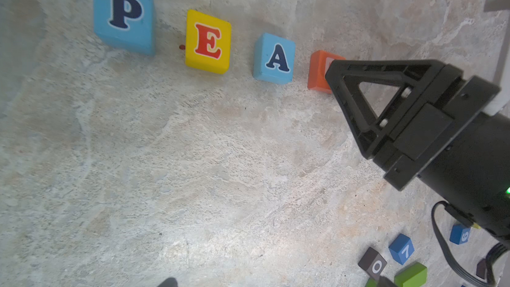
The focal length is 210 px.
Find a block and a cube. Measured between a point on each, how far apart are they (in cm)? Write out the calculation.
Block: pixel (122, 6), depth ≈ 11.8 cm
Cube: pixel (208, 36), depth ≈ 13.8 cm
Offset in the image plane ≈ 4.2 cm
Depth offset = 13.8 - 11.8 = 2.0 cm
Straight-line distance = √(offset in the image plane² + depth offset²) = √(4.2² + 2.0²) = 4.7 cm
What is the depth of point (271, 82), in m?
0.176
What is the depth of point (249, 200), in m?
0.193
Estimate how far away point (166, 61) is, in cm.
14.5
